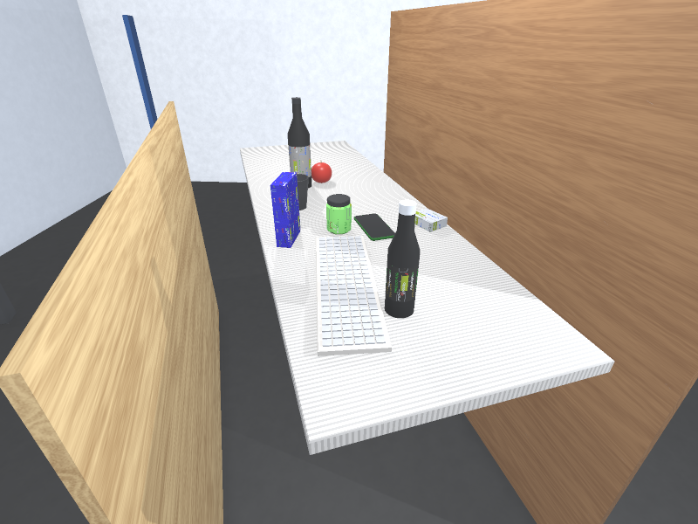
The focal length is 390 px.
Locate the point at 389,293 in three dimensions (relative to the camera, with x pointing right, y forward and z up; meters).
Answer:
(0.078, 0.749, -0.060)

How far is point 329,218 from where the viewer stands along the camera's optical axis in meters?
1.06

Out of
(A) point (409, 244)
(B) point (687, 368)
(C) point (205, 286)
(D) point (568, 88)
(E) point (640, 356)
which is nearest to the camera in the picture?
(A) point (409, 244)

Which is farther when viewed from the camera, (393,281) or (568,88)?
(568,88)

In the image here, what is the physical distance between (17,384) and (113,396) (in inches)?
8.49

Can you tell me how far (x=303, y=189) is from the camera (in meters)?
1.19

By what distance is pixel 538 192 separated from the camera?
3.565 ft

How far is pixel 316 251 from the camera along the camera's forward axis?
0.97 meters

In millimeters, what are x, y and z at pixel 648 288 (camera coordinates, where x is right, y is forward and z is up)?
(639, 826, -57)

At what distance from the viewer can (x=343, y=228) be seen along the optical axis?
1069mm

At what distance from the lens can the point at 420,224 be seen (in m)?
1.12

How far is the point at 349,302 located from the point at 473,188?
82.2 cm

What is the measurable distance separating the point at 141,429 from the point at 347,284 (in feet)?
1.50

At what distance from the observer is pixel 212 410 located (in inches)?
57.50

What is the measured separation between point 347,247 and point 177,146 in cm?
106.0

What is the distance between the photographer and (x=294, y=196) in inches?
39.83

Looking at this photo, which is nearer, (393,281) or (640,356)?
(393,281)
